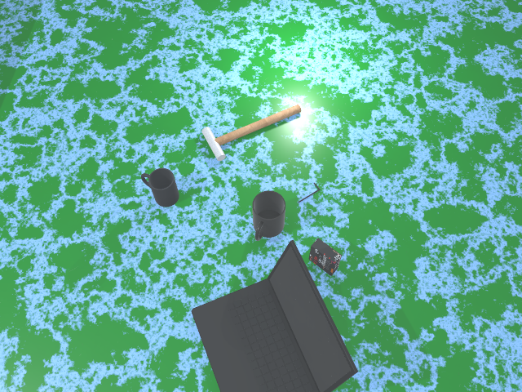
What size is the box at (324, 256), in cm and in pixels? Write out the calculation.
Physical size ~ 8.3 cm
Edges: (310, 246), (338, 267)
Apparent size = sqrt((338 - 310)**2 + (267 - 246)**2) = 35 px
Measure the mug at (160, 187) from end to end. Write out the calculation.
Physical size ~ 10.4 cm
Edges: (155, 170), (167, 207)
Apparent size = sqrt((167 - 155)**2 + (207 - 170)**2) = 39 px
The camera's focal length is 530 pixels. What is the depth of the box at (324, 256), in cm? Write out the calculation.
Distance from the camera = focal length * physical size / apparent size = 530 * 8.3 / 35 = 125.7 cm
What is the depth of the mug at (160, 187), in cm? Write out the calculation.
Distance from the camera = focal length * physical size / apparent size = 530 * 10.4 / 39 = 141.3 cm
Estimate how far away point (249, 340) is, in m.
1.266
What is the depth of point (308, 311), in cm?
117.8
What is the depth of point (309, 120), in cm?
159.6
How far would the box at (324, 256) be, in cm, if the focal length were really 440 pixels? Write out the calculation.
Distance from the camera = focal length * physical size / apparent size = 440 * 8.3 / 35 = 104.3 cm
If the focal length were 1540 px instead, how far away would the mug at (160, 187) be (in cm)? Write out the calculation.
Distance from the camera = focal length * physical size / apparent size = 1540 * 10.4 / 39 = 410.7 cm
